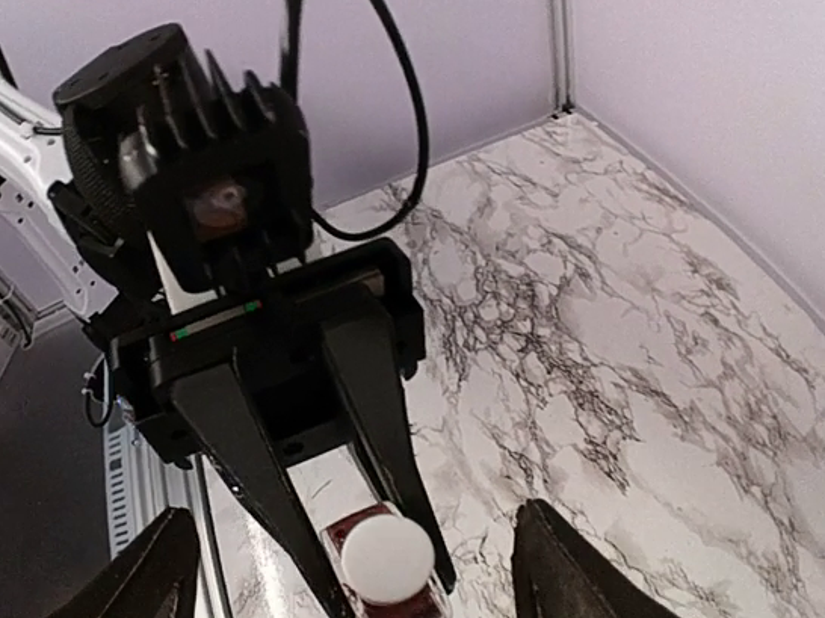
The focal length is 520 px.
The left/right displacement of the white cap seen at (x=387, y=550) relative to the tool tip is 6mm to the right.
From the viewpoint of this photo, the white cap seen at (x=387, y=550) is 83mm away.
